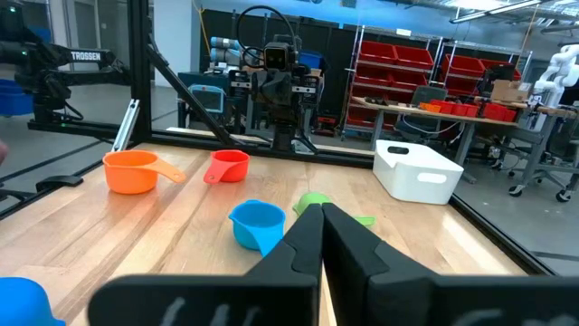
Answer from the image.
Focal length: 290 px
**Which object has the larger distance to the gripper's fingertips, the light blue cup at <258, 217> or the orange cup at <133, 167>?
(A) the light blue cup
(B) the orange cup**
B

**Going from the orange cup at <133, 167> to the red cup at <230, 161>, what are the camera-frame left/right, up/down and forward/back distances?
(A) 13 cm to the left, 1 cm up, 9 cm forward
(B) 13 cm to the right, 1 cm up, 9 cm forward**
B

